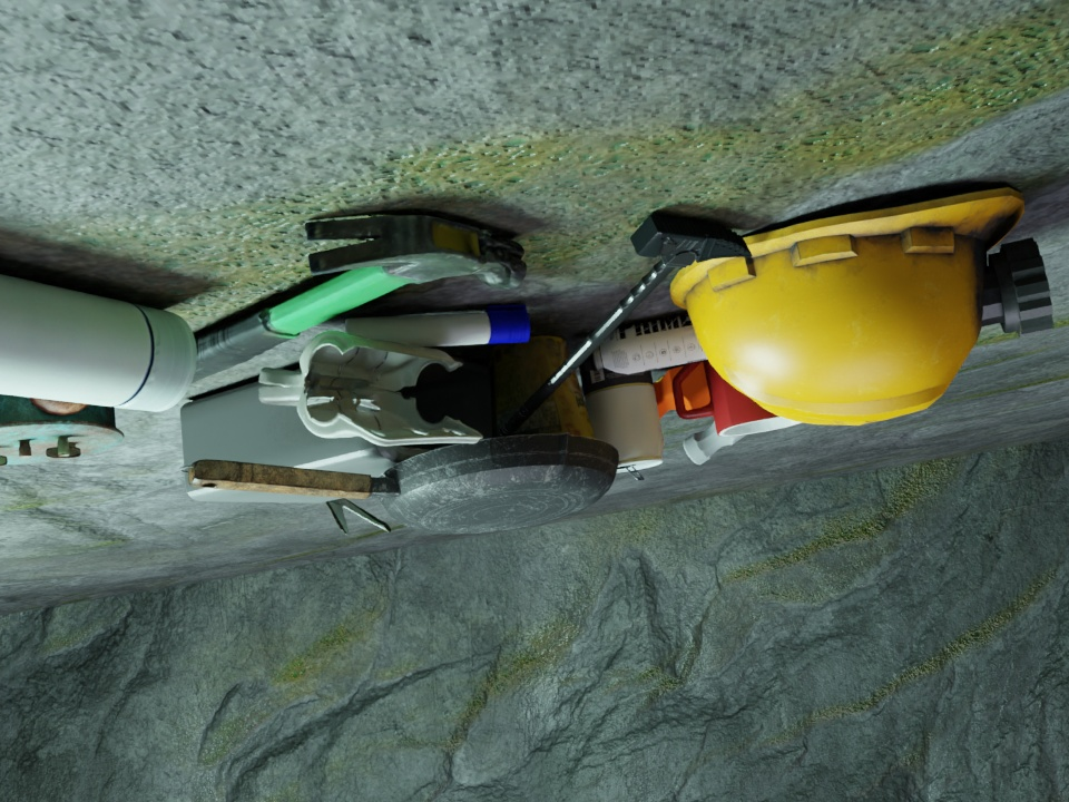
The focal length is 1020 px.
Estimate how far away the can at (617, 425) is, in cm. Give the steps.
Edge pixels: (595, 357), (619, 471)
True span ≈ 10.5 cm
Span in pixels = √((619 − 595)² + (471 − 357)²) = 116 px
Distance from the camera = focal length × true span ÷ span in pixels = 1020 × 10.5 ÷ 116 = 92.3 cm
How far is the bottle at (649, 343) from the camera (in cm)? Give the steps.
Edge pixels: (593, 357), (695, 335)
True span ≈ 8.9 cm
Span in pixels = √((695 − 593)² + (357 − 335)²) = 104 px
Distance from the camera = focal length × true span ÷ span in pixels = 1020 × 8.9 ÷ 104 = 87.3 cm
